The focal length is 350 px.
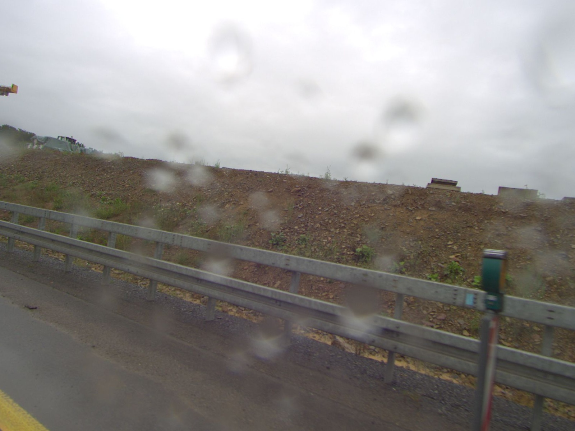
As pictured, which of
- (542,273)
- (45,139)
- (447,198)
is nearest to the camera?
(542,273)

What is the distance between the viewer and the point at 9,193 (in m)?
20.5

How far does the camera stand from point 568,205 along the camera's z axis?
34.3 feet

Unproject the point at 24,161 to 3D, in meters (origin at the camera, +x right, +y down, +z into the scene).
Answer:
(-19.97, -3.95, 27.17)

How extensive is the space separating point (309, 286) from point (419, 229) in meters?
4.03

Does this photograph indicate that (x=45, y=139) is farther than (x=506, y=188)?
Yes

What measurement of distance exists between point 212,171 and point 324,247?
31.9ft

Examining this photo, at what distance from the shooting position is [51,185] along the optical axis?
67.1 feet

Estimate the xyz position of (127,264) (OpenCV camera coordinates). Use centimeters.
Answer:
(-257, 76, 571)

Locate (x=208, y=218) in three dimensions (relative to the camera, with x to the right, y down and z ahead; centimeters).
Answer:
(-323, 14, 1448)

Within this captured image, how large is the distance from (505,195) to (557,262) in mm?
4872

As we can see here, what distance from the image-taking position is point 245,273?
10734mm

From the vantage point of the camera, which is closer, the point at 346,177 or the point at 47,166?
the point at 346,177

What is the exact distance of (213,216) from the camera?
14.0 m

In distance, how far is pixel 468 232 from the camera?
34.2 feet

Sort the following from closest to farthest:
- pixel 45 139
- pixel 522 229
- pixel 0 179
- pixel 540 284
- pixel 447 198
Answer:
pixel 540 284 < pixel 522 229 < pixel 447 198 < pixel 0 179 < pixel 45 139

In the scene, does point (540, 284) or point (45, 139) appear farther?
point (45, 139)

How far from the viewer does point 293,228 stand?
12410 mm

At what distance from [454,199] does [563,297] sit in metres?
4.93

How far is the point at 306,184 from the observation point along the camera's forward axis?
50.2ft

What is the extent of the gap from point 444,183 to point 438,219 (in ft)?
10.3

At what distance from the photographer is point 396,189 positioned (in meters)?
13.4

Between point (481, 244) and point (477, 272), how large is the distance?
1272 millimetres
